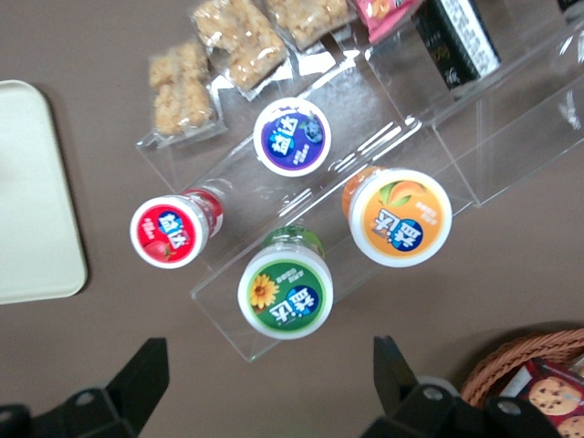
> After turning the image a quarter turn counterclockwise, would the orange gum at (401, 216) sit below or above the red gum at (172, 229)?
above
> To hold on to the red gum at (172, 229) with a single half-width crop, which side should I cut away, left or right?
right
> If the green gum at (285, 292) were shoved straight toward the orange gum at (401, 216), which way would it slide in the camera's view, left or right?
right
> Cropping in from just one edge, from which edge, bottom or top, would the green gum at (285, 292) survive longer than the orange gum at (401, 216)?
top
